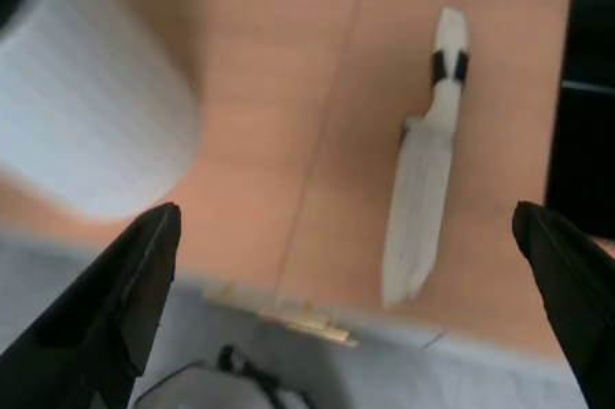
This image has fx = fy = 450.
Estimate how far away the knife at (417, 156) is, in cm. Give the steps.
Physical size ≈ 4.5 cm
Endpoints: (398, 154), (451, 162)
Apparent size = √((451 - 398)² + (162 - 154)²) = 54 px
Depth = focal length · physical size / apparent size = 450 · 4.5 / 54 = 37.5 cm
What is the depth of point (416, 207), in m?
0.366
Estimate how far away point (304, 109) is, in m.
0.432
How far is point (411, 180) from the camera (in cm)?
37.6
